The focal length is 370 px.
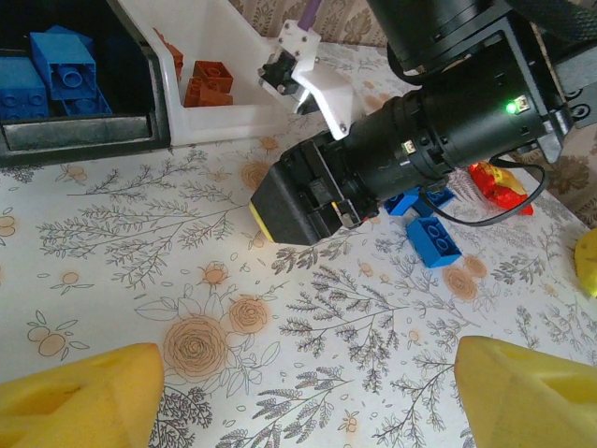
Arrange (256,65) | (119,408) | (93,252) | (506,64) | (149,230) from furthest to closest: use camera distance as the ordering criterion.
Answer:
(256,65) > (149,230) > (93,252) > (506,64) > (119,408)

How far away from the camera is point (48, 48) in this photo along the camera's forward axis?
0.267 meters

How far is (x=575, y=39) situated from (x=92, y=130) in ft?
0.923

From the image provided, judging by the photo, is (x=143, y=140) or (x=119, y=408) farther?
(x=143, y=140)

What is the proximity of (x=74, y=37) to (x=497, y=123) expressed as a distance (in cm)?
30.9

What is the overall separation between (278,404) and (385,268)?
159 mm

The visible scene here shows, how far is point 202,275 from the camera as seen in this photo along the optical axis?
0.858 feet

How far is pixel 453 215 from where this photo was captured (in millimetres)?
432

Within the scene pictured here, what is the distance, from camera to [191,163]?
0.327m

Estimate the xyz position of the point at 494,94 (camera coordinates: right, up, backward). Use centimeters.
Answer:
(9.6, 6.3, -17.7)

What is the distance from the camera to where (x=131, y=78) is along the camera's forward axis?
29.6 centimetres

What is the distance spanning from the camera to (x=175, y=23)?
0.391 m

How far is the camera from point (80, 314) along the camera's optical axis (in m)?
0.216

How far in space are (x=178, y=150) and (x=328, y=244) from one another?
16.1 cm

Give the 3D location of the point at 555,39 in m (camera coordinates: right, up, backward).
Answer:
(0.112, 0.080, -0.157)

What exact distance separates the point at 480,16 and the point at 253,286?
0.212 m

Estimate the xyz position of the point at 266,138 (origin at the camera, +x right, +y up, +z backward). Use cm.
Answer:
(-3.4, 9.1, -39.1)

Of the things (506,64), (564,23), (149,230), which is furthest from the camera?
(149,230)

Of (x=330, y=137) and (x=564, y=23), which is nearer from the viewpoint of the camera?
(x=564, y=23)

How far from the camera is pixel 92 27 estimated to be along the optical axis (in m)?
0.332

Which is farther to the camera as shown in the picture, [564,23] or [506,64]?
[506,64]

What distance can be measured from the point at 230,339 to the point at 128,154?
0.583ft

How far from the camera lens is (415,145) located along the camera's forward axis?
0.205m
